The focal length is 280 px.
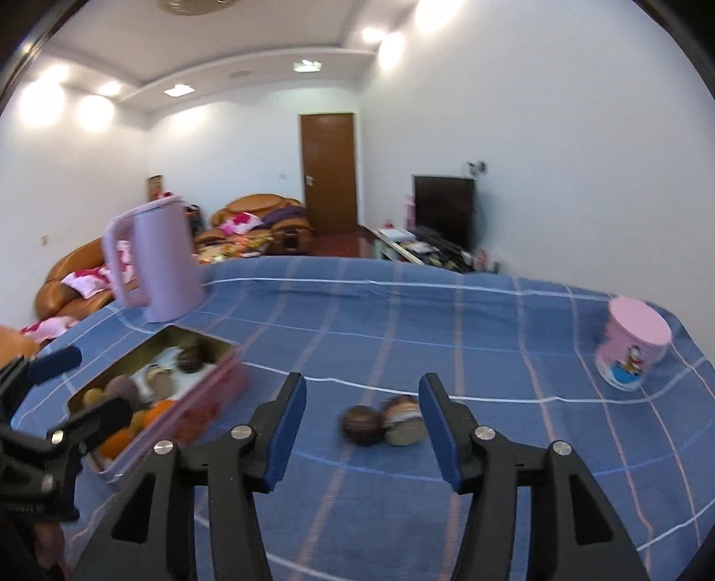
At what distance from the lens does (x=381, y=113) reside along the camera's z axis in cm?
273.1

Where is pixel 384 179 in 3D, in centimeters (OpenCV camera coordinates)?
(29.7, -155.8, 309.0)

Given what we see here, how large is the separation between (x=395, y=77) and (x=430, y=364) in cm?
310.5

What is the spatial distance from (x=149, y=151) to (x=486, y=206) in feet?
15.765

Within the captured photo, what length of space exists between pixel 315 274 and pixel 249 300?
12.7 cm

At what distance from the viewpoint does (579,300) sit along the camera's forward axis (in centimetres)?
30.3

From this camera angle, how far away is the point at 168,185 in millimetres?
3252

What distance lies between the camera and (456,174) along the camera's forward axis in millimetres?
1675

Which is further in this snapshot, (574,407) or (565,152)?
(565,152)

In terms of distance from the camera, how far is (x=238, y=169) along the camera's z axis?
3.520 metres

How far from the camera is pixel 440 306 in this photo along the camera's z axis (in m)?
0.362

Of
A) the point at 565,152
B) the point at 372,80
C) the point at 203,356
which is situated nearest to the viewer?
the point at 203,356

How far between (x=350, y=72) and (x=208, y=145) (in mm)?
2449

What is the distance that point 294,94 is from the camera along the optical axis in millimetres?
3229

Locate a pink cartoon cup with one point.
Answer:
(632, 347)

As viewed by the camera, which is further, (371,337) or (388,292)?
(388,292)

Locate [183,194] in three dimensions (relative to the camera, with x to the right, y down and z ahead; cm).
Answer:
(-277.9, -177.8, 340.0)

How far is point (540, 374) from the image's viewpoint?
0.258 meters
